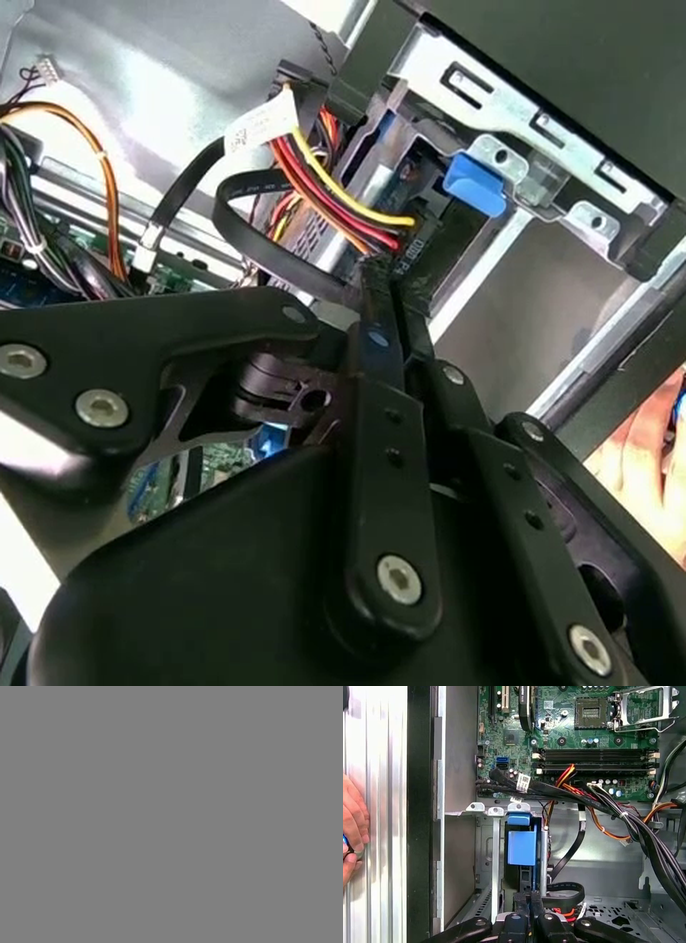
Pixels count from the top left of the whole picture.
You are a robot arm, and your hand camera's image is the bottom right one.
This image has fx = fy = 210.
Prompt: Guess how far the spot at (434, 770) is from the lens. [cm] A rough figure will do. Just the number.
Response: 16

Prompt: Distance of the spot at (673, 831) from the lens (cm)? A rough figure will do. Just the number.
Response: 23

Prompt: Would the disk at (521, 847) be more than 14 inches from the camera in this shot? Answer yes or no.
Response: no

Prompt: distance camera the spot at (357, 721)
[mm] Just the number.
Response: 351

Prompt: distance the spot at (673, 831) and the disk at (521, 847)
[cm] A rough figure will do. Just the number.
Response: 18

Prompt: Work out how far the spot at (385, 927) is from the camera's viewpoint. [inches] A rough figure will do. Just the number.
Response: 14

